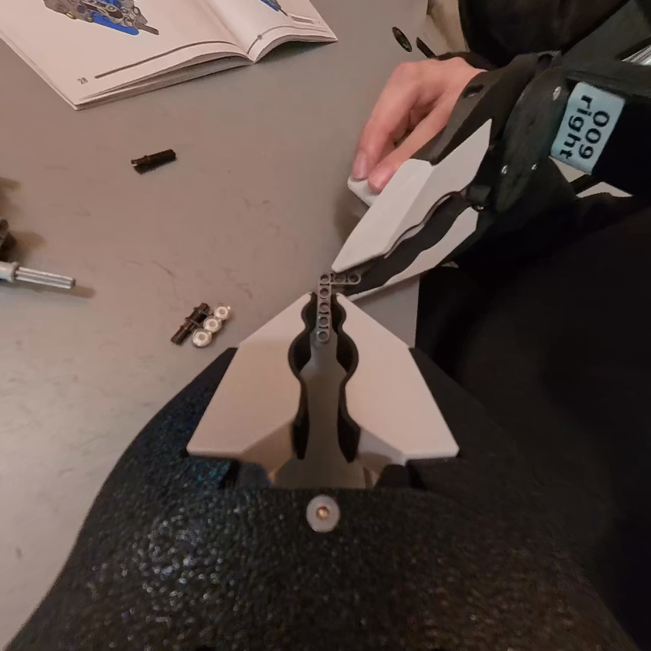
What is the distance between the camera and pixel (2, 114)?
118 millimetres
Depth to pixel (310, 67), please.
240 millimetres
Estimate depth: pixel (593, 56).
680 millimetres
